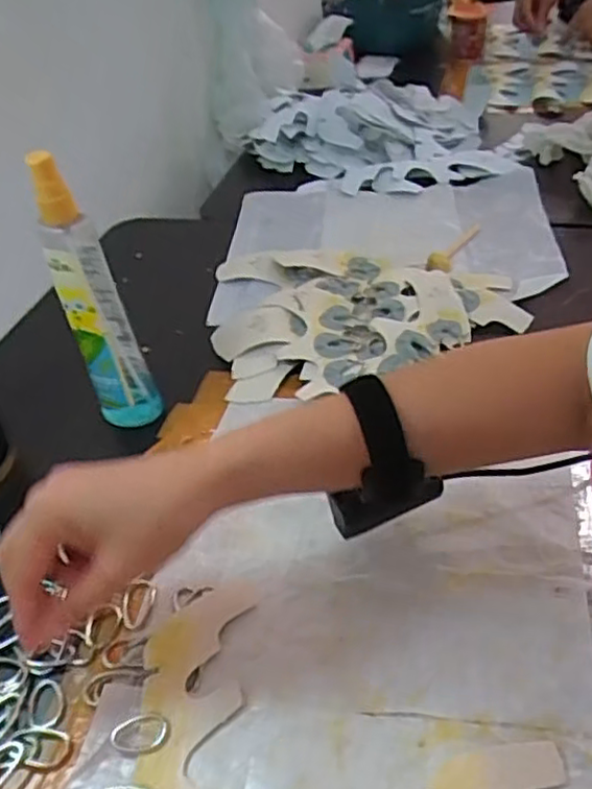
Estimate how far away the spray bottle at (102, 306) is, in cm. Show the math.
Edges: (30, 152), (141, 427)
Real size ≈ 21.7 cm
Size in pixels = √((141 - 30)² + (427 - 152)²) = 297 px
Focal length ≈ 700 px
Depth = focal length × real size / size in pixels = 700 × 21.7 / 297 = 51.1 cm
